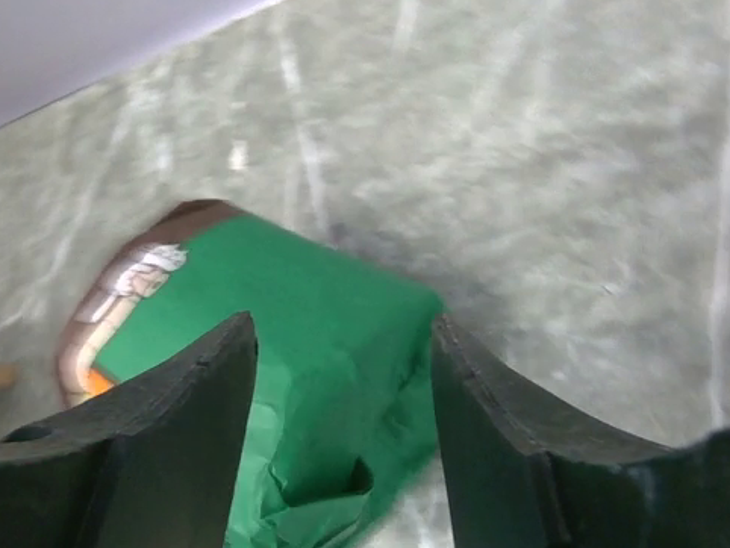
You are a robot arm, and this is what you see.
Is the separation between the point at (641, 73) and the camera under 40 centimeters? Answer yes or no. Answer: Yes
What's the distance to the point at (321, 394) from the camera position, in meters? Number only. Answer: 0.178
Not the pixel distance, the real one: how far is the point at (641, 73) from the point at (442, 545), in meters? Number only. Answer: 0.214
